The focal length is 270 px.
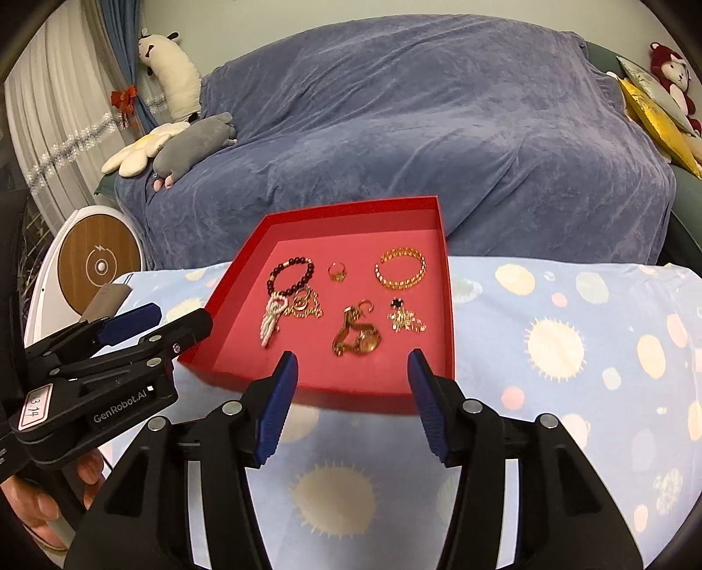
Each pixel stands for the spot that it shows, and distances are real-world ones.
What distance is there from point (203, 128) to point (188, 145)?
118mm

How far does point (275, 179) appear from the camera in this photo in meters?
0.722

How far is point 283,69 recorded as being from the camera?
3.124 ft

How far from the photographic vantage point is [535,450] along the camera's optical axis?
0.177ft

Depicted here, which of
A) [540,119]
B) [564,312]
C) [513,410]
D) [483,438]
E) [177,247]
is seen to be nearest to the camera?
[483,438]

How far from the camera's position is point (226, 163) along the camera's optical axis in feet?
2.679

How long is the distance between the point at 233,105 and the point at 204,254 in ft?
2.737

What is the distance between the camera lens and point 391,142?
2.060ft

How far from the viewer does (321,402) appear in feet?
0.635

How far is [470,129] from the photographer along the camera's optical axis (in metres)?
0.603

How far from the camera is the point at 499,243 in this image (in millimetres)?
633

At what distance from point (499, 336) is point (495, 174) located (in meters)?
0.521

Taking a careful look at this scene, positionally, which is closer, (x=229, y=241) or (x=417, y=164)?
(x=417, y=164)

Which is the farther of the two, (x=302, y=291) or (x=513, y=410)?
(x=302, y=291)

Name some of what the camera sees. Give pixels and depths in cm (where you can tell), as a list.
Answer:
- spotted cloth (571, 351): 18.1 cm
- gold ring (338, 272)
- dark bead bracelet (292, 276)
- gold chain bracelet (400, 268)
- shallow red tray (228, 285): 29.2 cm
- gold watch (358, 336): 24.3 cm

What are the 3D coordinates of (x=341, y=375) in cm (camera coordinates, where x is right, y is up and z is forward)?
(-0.9, -7.8, 22.6)

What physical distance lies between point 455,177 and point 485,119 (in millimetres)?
293

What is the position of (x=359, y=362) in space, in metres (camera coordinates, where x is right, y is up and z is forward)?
(0.008, -0.068, 0.230)
